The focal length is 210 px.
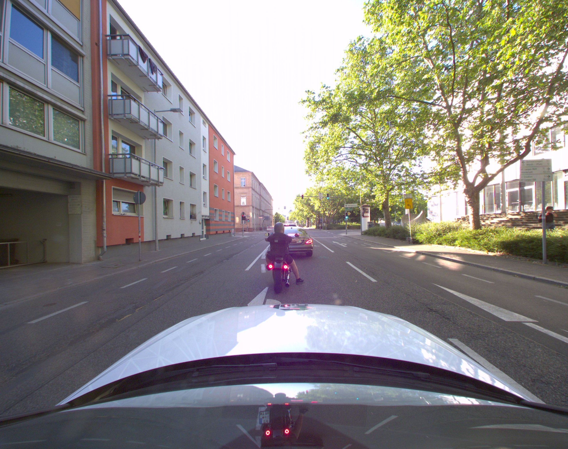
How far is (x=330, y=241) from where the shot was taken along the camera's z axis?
60.9 feet

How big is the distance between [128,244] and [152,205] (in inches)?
106

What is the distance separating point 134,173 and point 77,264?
4464 millimetres

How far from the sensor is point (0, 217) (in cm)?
909

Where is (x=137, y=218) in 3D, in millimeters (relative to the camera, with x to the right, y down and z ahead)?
(-8348, -270, 11784)

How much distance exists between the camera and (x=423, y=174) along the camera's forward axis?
17.5 m

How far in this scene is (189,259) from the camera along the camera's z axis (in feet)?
34.3

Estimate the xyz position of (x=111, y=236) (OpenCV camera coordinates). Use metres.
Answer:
(-8.36, 0.60, 10.08)

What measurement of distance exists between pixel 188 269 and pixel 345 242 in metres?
12.5

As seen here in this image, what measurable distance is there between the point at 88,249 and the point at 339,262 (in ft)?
34.9

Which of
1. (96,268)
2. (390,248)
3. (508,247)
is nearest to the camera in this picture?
(96,268)

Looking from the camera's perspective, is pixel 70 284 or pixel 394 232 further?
pixel 394 232

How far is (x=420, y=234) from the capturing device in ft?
46.6

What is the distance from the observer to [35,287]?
576cm

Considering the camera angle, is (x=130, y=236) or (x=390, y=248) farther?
(x=390, y=248)

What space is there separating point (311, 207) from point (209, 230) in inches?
1986

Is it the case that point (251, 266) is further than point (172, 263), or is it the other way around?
point (172, 263)

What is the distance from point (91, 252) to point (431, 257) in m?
15.0

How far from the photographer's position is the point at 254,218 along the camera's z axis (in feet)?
168

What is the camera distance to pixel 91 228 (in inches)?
364

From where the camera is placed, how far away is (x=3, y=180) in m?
6.86

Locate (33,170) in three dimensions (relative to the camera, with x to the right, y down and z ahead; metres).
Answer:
(-8.63, -1.77, 7.21)

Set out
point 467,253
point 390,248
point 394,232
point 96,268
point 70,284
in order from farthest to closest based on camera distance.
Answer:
point 394,232 → point 390,248 → point 467,253 → point 96,268 → point 70,284
